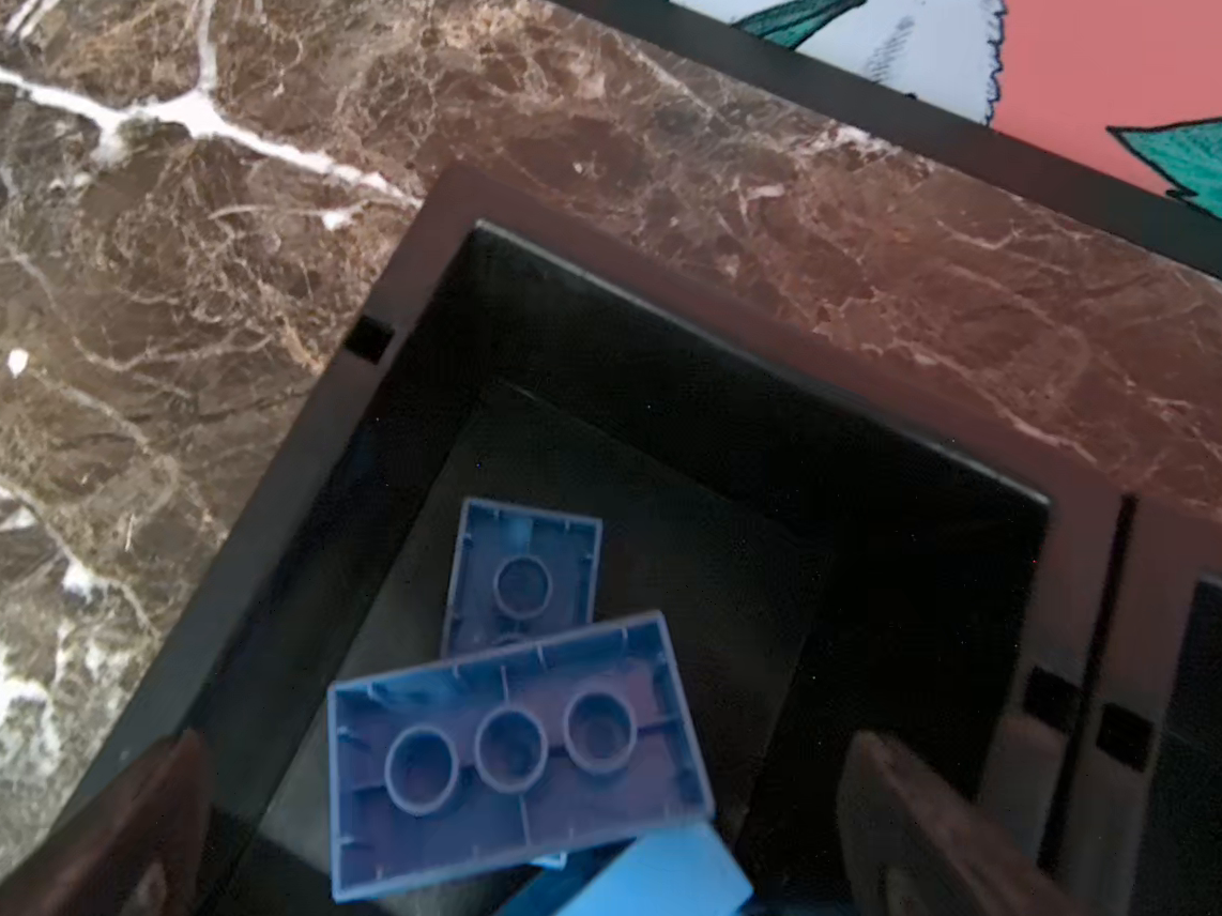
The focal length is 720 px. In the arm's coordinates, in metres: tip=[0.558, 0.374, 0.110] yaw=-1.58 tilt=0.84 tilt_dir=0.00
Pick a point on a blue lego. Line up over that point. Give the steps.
Blue lego: pixel (521, 752)
Going straight down, the gripper lands at: (514, 745)
Error right in the picture ≈ 0.001 m
Error up in the picture ≈ -0.001 m
Picture right, in the arm's axes = (cos(yaw), sin(yaw)) = (cos(-1.58), sin(-1.58)) = (-0.009, -1.000)
Picture up, in the arm's axes = (-sin(yaw), cos(yaw)) = (1.000, -0.009)
Move = error right × picture right + error up × picture up = 0.001 × (-0.009, -1.000) + (-0.001) × (1.000, -0.009) = (-0.001, -0.001) m
Goal = tip + move = (0.558, 0.374) + (-0.001, -0.001) = (0.557, 0.373) m
Distance to move = √((-0.001)² + (-0.001)²) = 0.001 m
Lined up before the move (within 0.02 m)? 0.001 < 0.02, so yes
